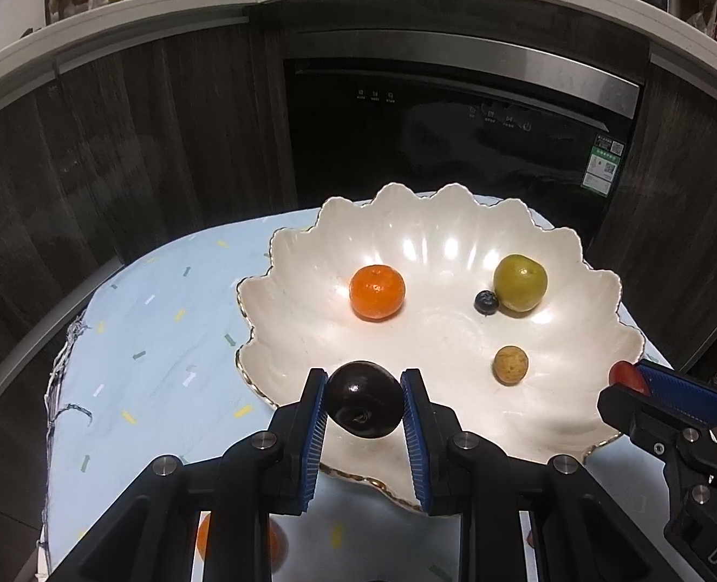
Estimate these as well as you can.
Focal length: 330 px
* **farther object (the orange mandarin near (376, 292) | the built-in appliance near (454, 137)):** The built-in appliance.
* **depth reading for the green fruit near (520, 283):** 24.6 centimeters.
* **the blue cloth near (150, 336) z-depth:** 26.4 centimeters.
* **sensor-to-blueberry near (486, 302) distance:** 26.6 centimeters.
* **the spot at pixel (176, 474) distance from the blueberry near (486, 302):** 25.6 centimeters.
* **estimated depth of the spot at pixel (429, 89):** 42.2 centimeters.
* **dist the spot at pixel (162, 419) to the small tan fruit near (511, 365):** 25.9 centimeters.
